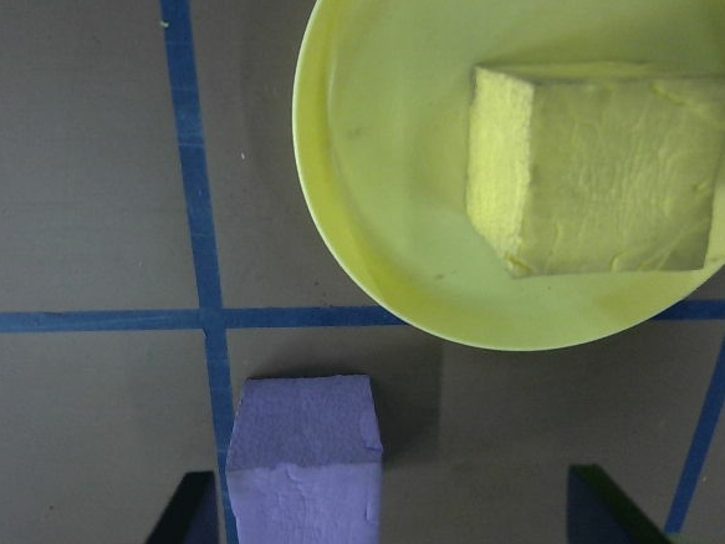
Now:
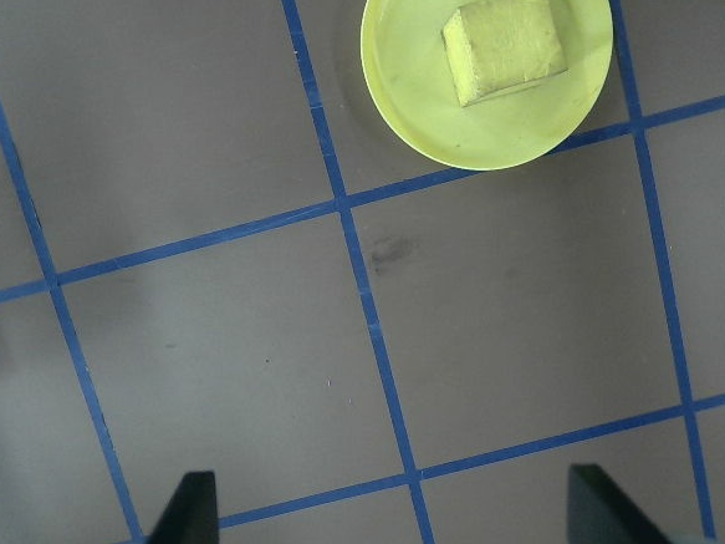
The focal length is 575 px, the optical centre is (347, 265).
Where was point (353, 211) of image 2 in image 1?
[230, 334]
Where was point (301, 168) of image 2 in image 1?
[146, 246]
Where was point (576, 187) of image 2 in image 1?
[607, 376]
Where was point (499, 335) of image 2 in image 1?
[417, 536]
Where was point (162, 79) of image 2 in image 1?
out of view
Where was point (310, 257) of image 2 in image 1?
[142, 385]
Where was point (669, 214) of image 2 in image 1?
[724, 439]
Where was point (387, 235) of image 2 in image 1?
[281, 381]
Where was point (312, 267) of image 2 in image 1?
[144, 400]
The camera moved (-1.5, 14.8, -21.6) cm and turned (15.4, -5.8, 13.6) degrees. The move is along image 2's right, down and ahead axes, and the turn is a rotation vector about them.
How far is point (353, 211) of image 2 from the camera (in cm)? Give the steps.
In image 1: (230, 334)
Lens distortion: small
Corrected for the turn = (230, 334) rotated by (-15.4, 5.8, -13.6) degrees = (322, 518)
Shift in y = 518 - 211 = 307 px
Pixels from centre = 518 - 265 = 253 px
Depth = (focal length · move down - pixels from centre · move ahead) / shift = (575 · 14.8 - 253 · (-21.6)) / 307 = (8510 - (-5464.8)) / 307 = 13974.8 / 307 = 45.5 cm
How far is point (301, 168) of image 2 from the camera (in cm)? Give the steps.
In image 1: (146, 246)
Lens distortion: small
Corrected for the turn = (146, 246) rotated by (-15.4, 5.8, -13.6) degrees = (222, 442)
Shift in y = 442 - 168 = 274 px
Pixels from centre = 442 - 265 = 177 px
Depth = (focal length · move down - pixels from centre · move ahead) / shift = (575 · 14.8 - 177 · (-21.6)) / 274 = (8510 - (-3823.2)) / 274 = 12333.2 / 274 = 45.0 cm
